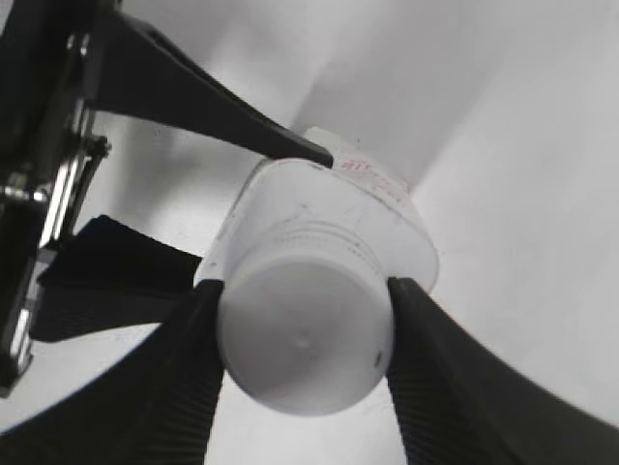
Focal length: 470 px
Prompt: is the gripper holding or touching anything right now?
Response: it looks like the black fingers are on a small white object with some faint red print on it.

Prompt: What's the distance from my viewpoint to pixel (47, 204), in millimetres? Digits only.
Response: 145

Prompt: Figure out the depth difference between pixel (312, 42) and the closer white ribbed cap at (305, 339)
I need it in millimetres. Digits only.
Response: 107

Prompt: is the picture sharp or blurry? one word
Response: blurry

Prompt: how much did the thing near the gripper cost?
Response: can't tell from a photo

